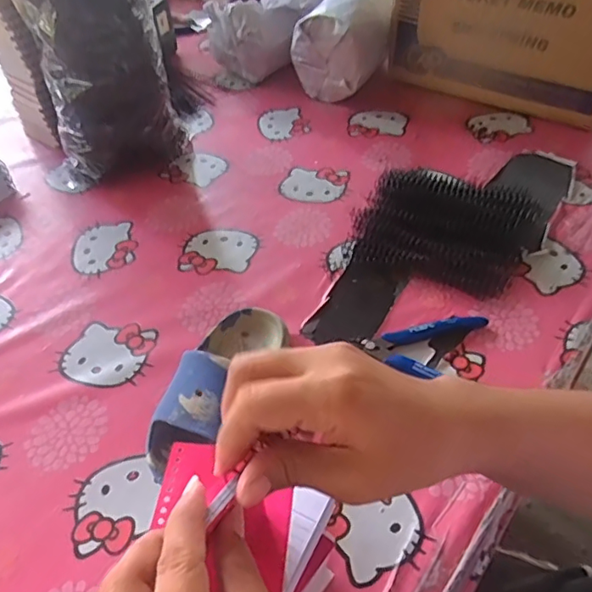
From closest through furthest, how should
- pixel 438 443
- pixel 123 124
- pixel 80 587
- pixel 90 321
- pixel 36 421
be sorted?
1. pixel 438 443
2. pixel 80 587
3. pixel 36 421
4. pixel 90 321
5. pixel 123 124

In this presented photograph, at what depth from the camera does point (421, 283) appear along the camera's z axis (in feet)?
1.77

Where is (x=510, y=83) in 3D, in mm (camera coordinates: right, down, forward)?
(281, -279, 720)

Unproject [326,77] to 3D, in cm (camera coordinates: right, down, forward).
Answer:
(4.2, -30.9, 76.7)

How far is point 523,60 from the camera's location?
0.71m

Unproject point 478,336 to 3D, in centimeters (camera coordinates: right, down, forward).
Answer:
(16.6, 3.6, 49.9)

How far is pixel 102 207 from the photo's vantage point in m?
0.66

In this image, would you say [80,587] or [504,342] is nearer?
[80,587]

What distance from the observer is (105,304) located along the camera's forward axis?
545 mm

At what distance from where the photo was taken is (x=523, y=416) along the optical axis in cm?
29.1

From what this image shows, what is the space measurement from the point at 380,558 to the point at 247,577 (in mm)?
174

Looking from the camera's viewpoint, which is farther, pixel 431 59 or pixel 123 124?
pixel 431 59

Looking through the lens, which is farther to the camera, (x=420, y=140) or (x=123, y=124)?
(x=420, y=140)

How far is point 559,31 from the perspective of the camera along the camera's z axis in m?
0.66

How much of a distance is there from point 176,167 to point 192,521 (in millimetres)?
562

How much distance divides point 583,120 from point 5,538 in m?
0.78

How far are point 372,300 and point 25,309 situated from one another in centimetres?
35.2

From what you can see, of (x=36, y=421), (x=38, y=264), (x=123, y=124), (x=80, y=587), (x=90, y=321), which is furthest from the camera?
(x=123, y=124)

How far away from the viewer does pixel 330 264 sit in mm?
566

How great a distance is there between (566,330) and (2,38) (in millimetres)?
714

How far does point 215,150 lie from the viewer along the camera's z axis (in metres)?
0.73

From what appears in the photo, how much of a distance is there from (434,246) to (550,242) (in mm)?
128

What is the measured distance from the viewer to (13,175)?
0.70 m
